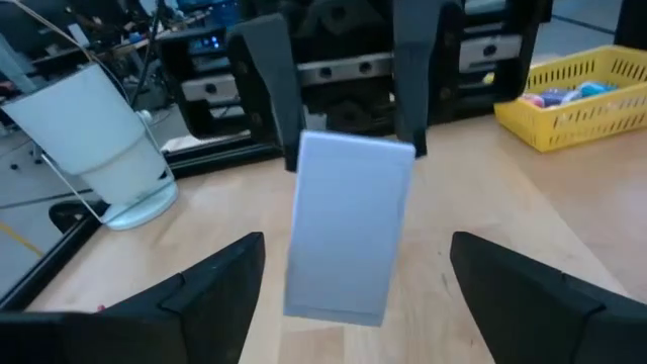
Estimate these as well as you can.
Question: Jaw opening for the white block at (354,177)?
Answer: 33 mm.

Question: How long would the white block at (354,177) be if I held it up to a ruler?
Answer: 59 mm.

